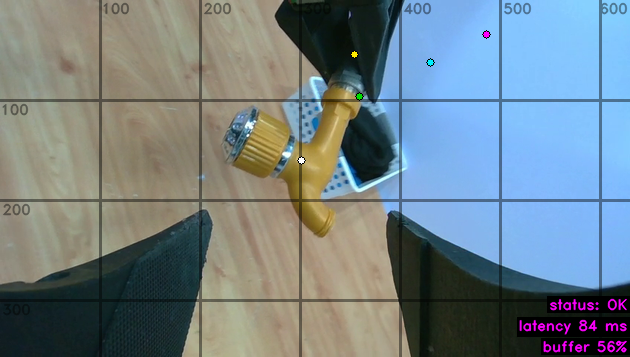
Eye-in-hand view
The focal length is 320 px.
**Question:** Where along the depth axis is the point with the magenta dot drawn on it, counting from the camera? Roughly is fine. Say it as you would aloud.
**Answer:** Six hundred thirty-eight millimetres

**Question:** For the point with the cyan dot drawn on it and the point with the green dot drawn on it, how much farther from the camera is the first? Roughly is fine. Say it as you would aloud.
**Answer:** Four hundred eighty-one millimetres

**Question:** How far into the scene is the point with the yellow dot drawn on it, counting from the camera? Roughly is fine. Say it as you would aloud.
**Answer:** Two hundred twenty-four millimetres

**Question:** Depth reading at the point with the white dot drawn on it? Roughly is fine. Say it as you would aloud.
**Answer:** One hundred ninety-two millimetres

